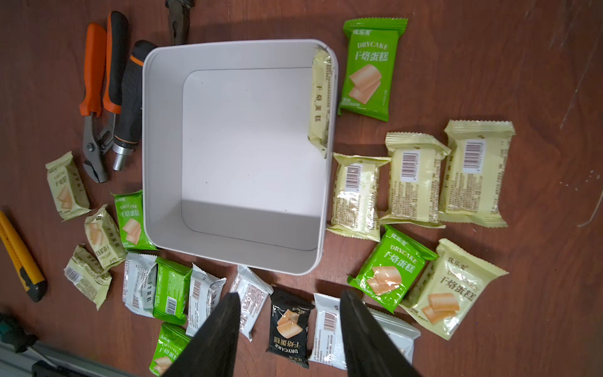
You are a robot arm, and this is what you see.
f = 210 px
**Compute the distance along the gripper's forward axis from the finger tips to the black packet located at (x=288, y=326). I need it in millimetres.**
Approximately 82 millimetres.

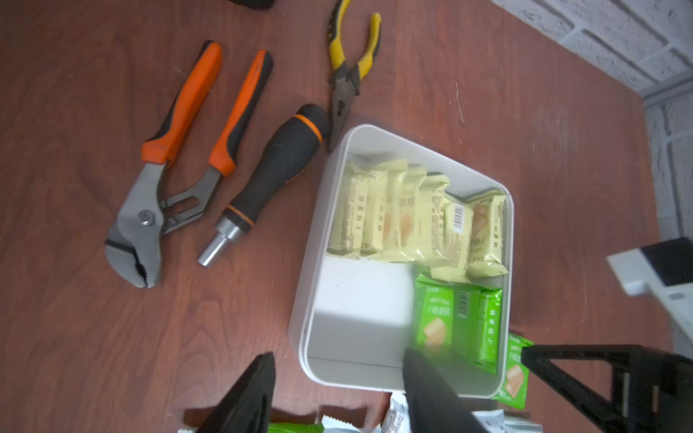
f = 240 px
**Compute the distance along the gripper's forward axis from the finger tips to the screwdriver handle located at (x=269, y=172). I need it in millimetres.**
Approximately 127 millimetres.

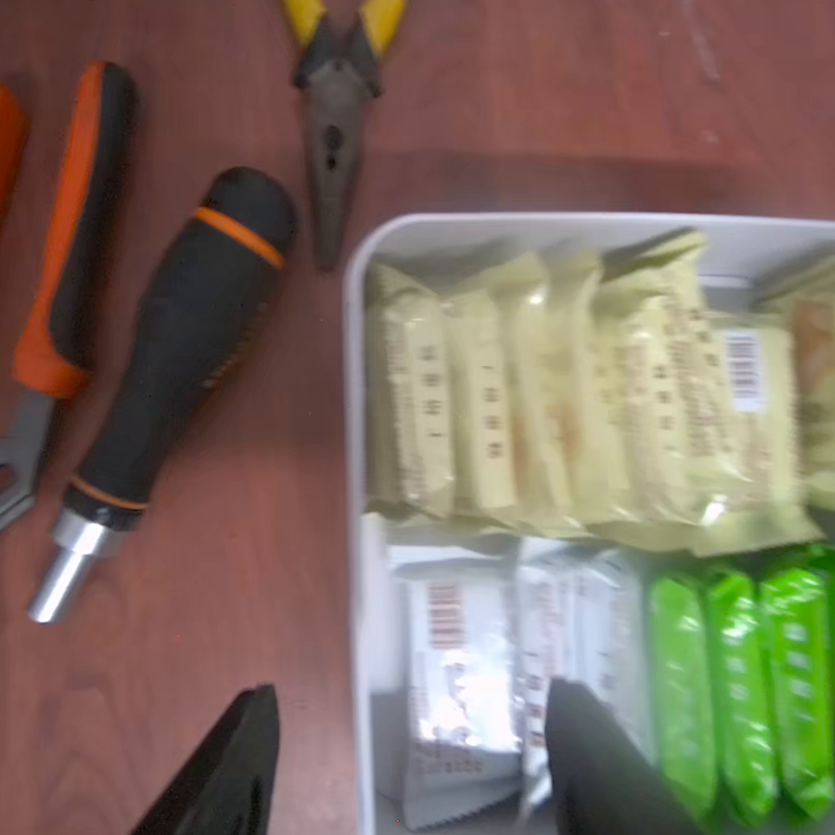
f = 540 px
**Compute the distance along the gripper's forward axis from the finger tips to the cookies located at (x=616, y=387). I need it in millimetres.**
Approximately 96 millimetres.

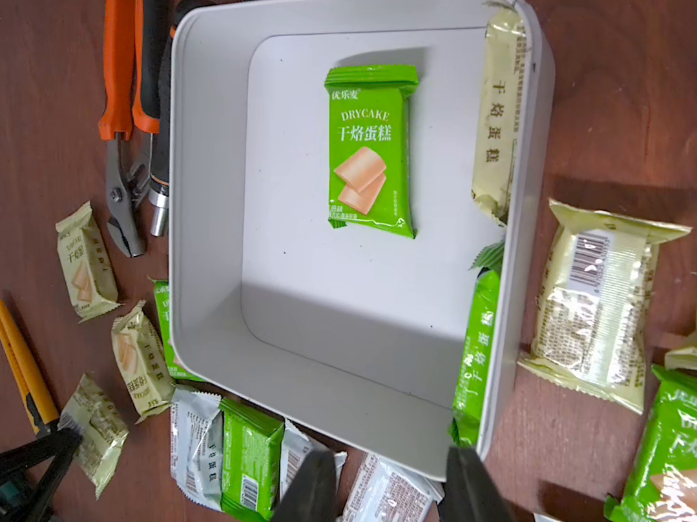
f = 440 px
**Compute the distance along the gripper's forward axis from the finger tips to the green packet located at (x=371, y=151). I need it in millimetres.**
Approximately 159 millimetres.

